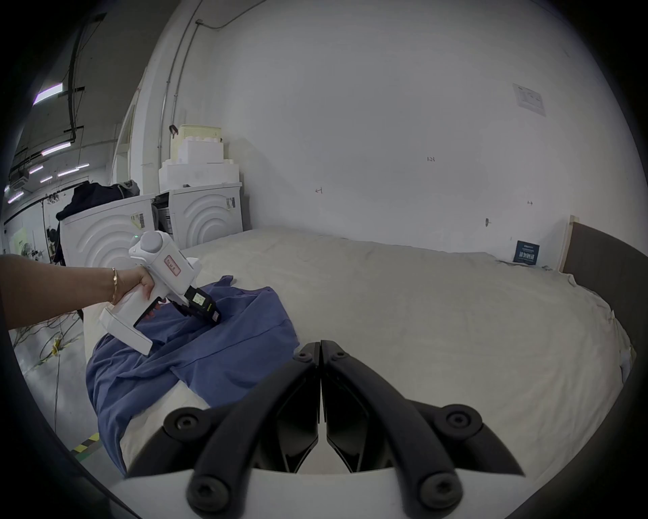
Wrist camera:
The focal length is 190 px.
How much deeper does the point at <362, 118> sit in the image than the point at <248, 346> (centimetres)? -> 56.4
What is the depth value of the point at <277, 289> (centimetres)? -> 49.3
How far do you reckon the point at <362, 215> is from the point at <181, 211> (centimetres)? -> 104.5
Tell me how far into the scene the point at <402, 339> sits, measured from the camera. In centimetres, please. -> 31.7
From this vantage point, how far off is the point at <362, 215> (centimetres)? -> 105.4
